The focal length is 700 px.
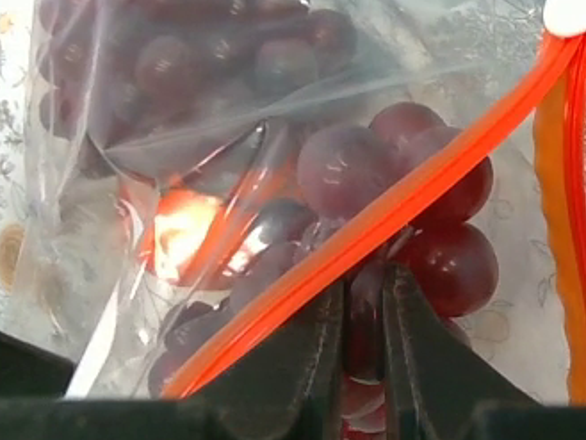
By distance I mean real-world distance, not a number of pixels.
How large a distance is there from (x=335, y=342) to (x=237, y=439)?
0.201ft

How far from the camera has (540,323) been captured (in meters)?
0.234

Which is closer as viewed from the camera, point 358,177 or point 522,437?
point 522,437

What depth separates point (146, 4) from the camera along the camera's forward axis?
0.707ft

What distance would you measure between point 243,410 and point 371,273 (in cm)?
6.0

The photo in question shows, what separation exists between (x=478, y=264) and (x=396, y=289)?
2.6cm

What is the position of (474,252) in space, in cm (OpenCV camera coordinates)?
(3.8, 0.7, 14.2)

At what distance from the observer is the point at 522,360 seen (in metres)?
0.238

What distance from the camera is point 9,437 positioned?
0.035m

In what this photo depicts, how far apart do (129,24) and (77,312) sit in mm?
208

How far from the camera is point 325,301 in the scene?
119mm

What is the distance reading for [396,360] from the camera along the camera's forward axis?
94 mm

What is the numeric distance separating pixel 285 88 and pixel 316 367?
11.9cm

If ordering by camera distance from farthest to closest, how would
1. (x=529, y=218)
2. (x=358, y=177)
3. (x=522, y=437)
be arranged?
(x=529, y=218) → (x=358, y=177) → (x=522, y=437)

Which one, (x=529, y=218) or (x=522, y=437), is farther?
(x=529, y=218)

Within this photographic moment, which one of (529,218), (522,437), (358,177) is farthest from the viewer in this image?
(529,218)

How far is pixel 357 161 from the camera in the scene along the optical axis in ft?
0.471

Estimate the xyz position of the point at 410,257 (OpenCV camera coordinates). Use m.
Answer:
(0.024, 0.008, 0.140)

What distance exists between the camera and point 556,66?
118 mm

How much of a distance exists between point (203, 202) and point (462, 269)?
77mm

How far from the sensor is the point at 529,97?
0.120 meters

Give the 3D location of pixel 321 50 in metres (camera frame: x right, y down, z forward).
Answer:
(0.009, -0.049, 0.203)

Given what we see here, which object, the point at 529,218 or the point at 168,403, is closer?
the point at 168,403
